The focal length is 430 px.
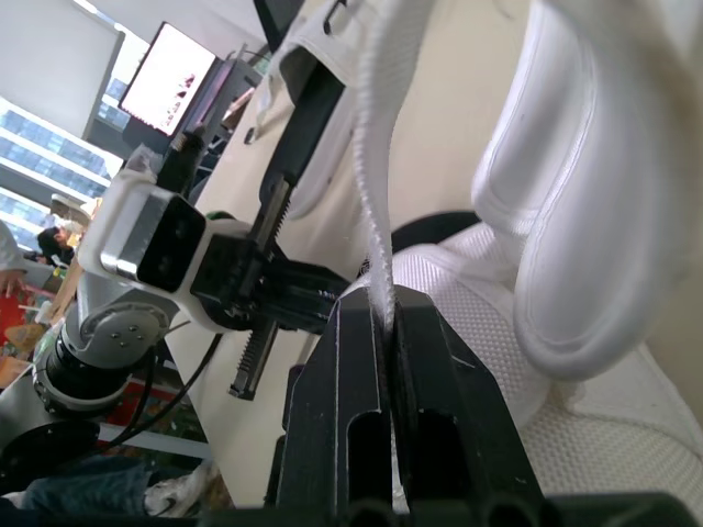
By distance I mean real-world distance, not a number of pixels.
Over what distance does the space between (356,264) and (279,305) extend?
0.063 m

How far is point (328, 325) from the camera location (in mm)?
76

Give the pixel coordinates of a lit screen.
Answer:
(174,80)

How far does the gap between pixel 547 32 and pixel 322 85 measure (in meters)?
0.334

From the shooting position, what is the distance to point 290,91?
429mm

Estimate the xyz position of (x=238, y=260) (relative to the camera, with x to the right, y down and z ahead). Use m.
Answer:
(-0.056, -0.002, 0.209)

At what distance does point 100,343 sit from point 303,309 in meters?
0.163

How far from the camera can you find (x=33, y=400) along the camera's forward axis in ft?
1.034

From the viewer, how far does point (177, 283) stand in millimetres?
209

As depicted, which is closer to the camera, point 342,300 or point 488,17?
point 342,300

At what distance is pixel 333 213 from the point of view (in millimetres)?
320

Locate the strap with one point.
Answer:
(372, 187)

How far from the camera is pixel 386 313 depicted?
7.7 cm

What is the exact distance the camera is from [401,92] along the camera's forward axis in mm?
83

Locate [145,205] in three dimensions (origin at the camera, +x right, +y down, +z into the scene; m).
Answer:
(-0.090, -0.026, 0.186)

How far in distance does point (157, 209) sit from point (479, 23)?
0.747 ft

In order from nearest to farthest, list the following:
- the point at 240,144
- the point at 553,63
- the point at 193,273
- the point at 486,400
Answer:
the point at 486,400
the point at 553,63
the point at 193,273
the point at 240,144

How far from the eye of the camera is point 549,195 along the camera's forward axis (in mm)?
102

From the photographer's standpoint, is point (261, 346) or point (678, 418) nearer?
point (678, 418)
